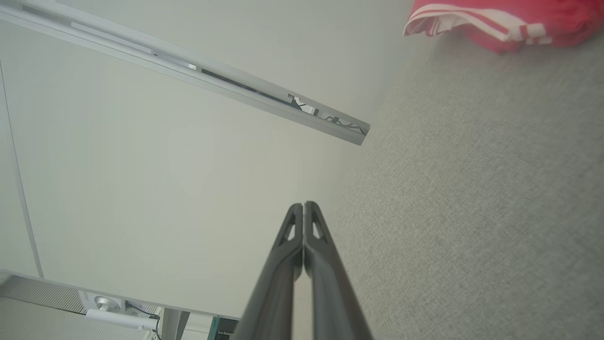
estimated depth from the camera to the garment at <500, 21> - 0.156 m
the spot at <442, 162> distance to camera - 0.206 m
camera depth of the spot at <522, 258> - 0.129 m
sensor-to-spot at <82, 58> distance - 0.569 m
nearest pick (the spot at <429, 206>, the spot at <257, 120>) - the spot at <429, 206>
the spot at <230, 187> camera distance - 0.761 m
